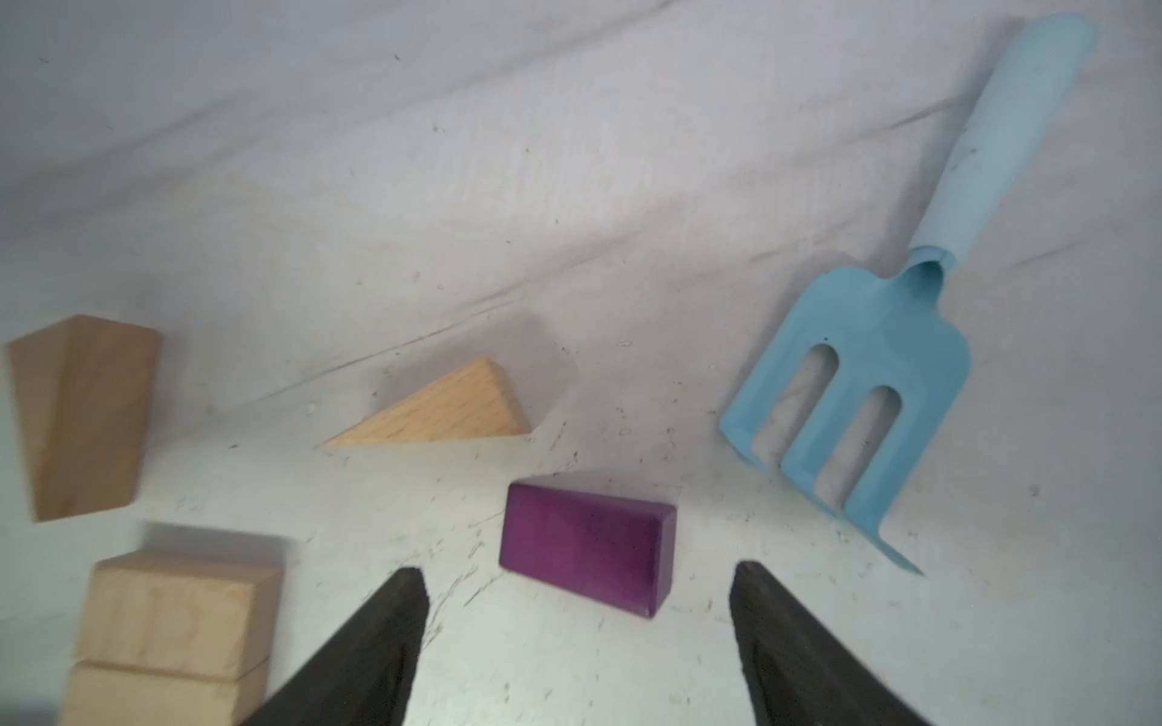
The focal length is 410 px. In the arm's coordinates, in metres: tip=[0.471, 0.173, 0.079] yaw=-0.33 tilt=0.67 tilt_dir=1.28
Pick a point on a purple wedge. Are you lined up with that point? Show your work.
Purple wedge: pixel (584, 554)
Spot straight below the gripper: (580, 544)
Gap right in the picture ≈ 0.001 m
Gap up in the picture ≈ -0.003 m
Picture right, in the arm's axes = (cos(yaw), sin(yaw)) = (cos(-0.33), sin(-0.33)) = (0.946, -0.324)
Picture up, in the arm's axes = (-sin(yaw), cos(yaw)) = (0.324, 0.946)
Move = gap right × picture right + gap up × picture up = 0.001 × (0.946, -0.324) + (-0.003) × (0.324, 0.946) = (0.000, -0.003) m
Target = tip + move = (0.471, 0.173) + (0.000, -0.003) = (0.471, 0.170) m
Distance to move = √(0.000² + (-0.003)²) = 0.003 m
Lined up (within 0.02 m)? 0.003 < 0.02, so yes
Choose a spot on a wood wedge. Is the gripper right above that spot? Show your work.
Wood wedge: pixel (439, 409)
Spot straight below the gripper: (580, 544)
Gap right in the picture ≈ -0.052 m
Gap up in the picture ≈ 0.043 m
Picture right, in the arm's axes = (cos(yaw), sin(yaw)) = (cos(-0.33), sin(-0.33)) = (0.946, -0.324)
Picture up, in the arm's axes = (-sin(yaw), cos(yaw)) = (0.324, 0.946)
Move = gap right × picture right + gap up × picture up = -0.052 × (0.946, -0.324) + 0.043 × (0.324, 0.946) = (-0.035, 0.058) m
Target = tip + move = (0.471, 0.173) + (-0.035, 0.058) = (0.436, 0.231) m
Distance to move = √((-0.035)² + 0.058²) = 0.068 m
Lined up (within 0.02 m)? 0.068 ≥ 0.02, so no
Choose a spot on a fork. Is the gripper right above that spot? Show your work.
Fork: pixel (848, 391)
Spot straight below the gripper: (580, 544)
Gap right in the picture ≈ 0.100 m
Gap up in the picture ≈ 0.051 m
Picture right, in the arm's axes = (cos(yaw), sin(yaw)) = (cos(-0.33), sin(-0.33)) = (0.946, -0.324)
Picture up, in the arm's axes = (-sin(yaw), cos(yaw)) = (0.324, 0.946)
Move = gap right × picture right + gap up × picture up = 0.100 × (0.946, -0.324) + 0.051 × (0.324, 0.946) = (0.111, 0.016) m
Target = tip + move = (0.471, 0.173) + (0.111, 0.016) = (0.582, 0.189) m
Distance to move = √(0.111² + 0.016²) = 0.112 m
Lined up (within 0.02 m)? 0.112 ≥ 0.02, so no
